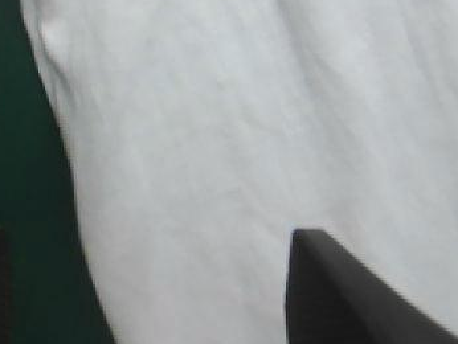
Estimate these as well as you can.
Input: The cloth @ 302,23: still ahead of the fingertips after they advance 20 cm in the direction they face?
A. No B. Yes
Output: A. No
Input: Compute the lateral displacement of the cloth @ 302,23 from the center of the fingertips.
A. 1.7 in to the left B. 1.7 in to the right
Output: B. 1.7 in to the right
